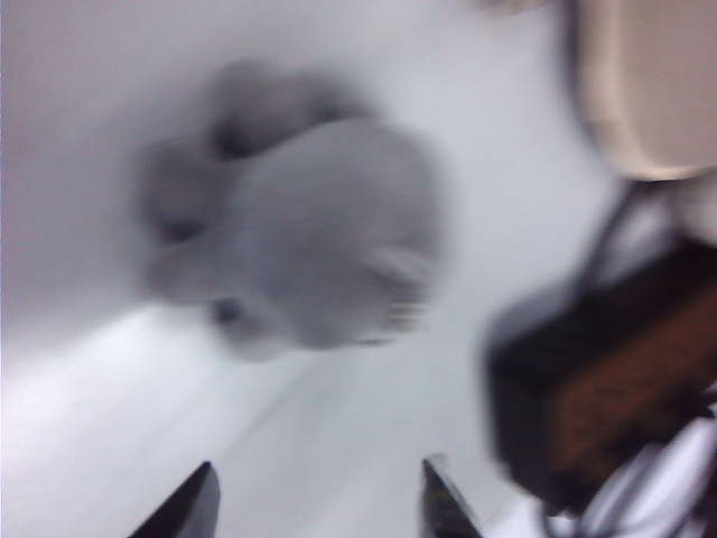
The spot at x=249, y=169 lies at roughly 13 cm from the camera.
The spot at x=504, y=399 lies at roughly 22 cm from the camera.
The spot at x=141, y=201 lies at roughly 14 cm from the camera.
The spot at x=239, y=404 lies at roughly 17 cm from the camera.
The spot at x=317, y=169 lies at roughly 12 cm from the camera.
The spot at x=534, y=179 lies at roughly 21 cm from the camera.
